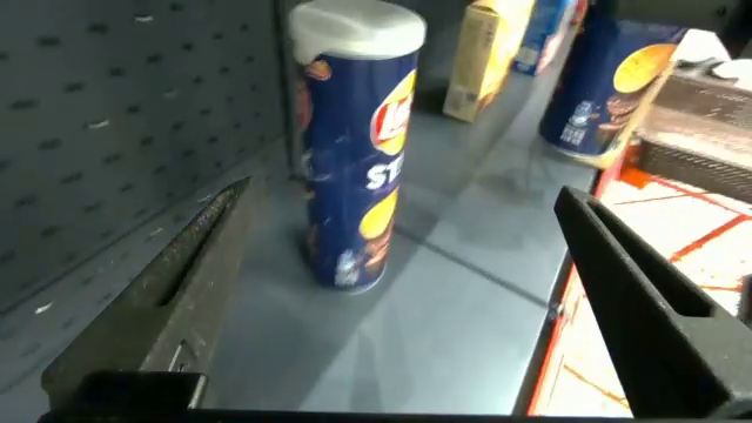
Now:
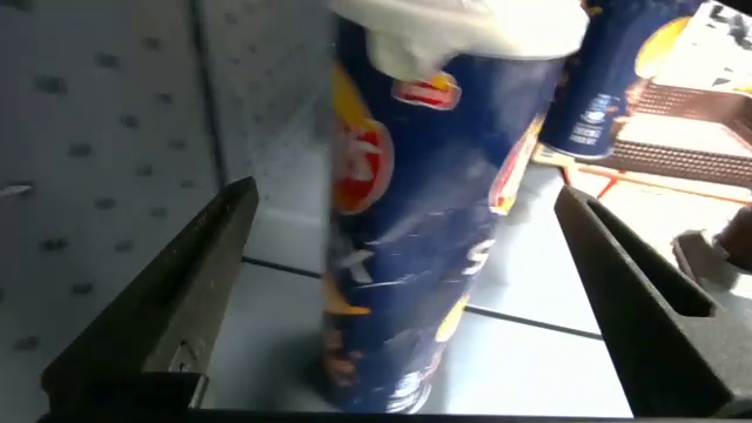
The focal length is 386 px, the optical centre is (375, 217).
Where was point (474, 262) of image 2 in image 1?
[371, 180]
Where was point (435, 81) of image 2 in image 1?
[317, 66]
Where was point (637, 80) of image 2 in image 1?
[617, 93]
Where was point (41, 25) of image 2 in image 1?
[188, 16]
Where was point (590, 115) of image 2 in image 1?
[575, 119]
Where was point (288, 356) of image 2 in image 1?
[294, 237]
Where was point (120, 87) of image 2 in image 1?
[222, 49]
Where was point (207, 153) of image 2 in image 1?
[276, 97]
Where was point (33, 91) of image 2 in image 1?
[179, 46]
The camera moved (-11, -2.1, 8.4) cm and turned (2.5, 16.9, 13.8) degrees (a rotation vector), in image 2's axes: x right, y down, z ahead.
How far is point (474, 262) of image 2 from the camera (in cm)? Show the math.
Match in image 1: (371, 180)
Lens distortion: small
With the camera's turn undone = (371, 180) rotated by (-2.5, -16.9, -13.8) degrees = (247, 212)
Shift in x = 247 - 474 = -227 px
Pixels from centre = 247 - 375 = -128 px
Depth = (focal length × move right - pixels from centre × move ahead) / shift = (386 × (-11) - (-128) × 8.4) / (-227) = (-4246 - (-1075.2)) / (-227) = -3170.8 / (-227) = 14.0 cm
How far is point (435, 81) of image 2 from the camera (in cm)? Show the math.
Match in image 1: (317, 66)
Lens distortion: small
With the camera's turn undone = (317, 66) rotated by (-2.5, -16.9, -13.8) degrees = (157, 104)
Shift in x = 157 - 435 = -278 px
Pixels from centre = 157 - 375 = -218 px
Depth = (focal length × move right - pixels from centre × move ahead) / shift = (386 × (-11) - (-218) × 8.4) / (-278) = (-4246 - (-1831.2)) / (-278) = -2414.8 / (-278) = 8.7 cm
